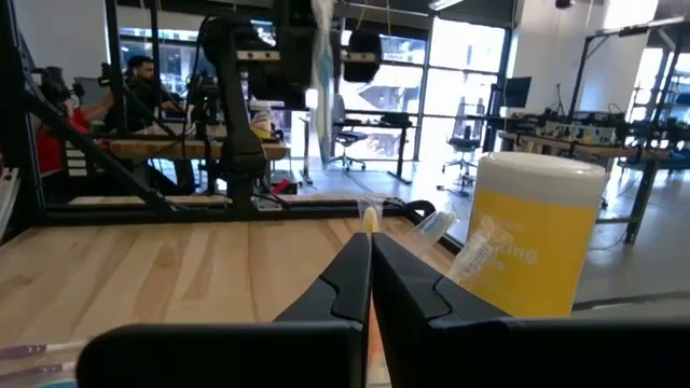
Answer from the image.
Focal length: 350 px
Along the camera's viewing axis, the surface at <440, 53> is 4.84 m out.
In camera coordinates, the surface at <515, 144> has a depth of 3.57 m.
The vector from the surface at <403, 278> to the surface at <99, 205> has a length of 0.77 m.
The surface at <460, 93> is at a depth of 4.98 m.
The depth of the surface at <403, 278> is 0.07 m.
